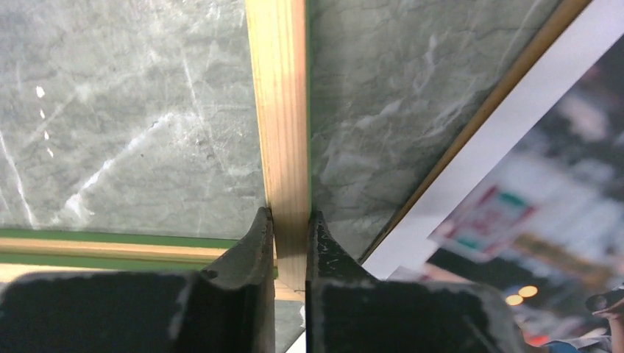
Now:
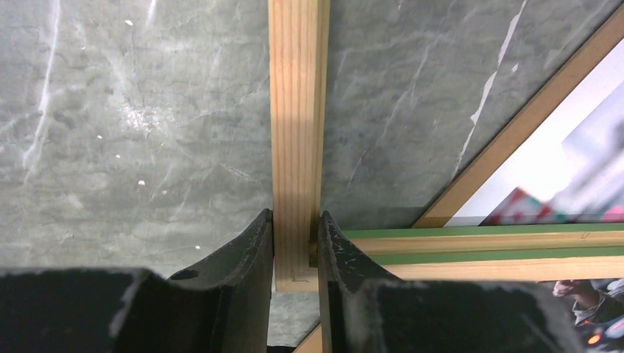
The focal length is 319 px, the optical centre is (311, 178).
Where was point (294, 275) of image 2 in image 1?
moved
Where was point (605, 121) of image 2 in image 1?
hidden
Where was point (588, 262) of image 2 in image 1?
out of view
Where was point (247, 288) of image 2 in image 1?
on the gripper
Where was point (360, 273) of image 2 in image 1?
on the gripper
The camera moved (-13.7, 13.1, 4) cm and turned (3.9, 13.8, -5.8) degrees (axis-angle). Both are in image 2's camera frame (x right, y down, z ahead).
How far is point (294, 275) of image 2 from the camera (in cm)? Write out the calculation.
In image 1: it moved, so can't triangulate
Depth: about 14.1 cm
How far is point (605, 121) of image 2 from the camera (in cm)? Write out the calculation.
In image 1: hidden, so can't triangulate
Depth: about 14.6 cm
